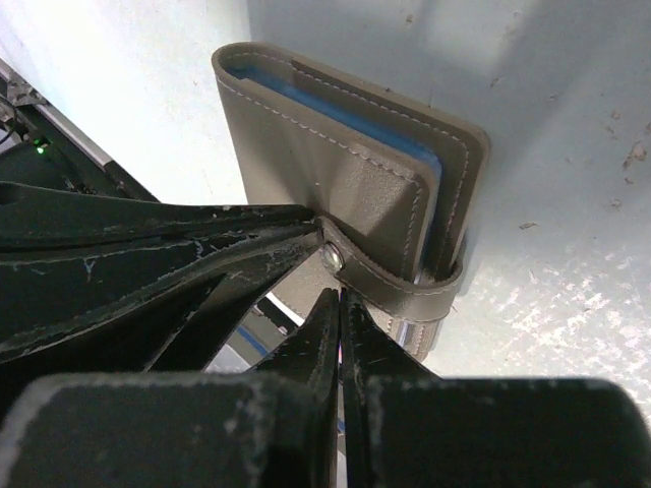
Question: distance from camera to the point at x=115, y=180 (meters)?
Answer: 0.310

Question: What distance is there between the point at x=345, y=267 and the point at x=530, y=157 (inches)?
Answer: 2.4

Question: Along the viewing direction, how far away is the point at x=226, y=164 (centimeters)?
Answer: 18.7

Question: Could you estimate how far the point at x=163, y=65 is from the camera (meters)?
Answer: 0.172

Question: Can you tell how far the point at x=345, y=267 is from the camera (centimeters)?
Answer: 13.3

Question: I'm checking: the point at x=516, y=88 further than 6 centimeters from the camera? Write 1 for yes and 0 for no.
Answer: 1

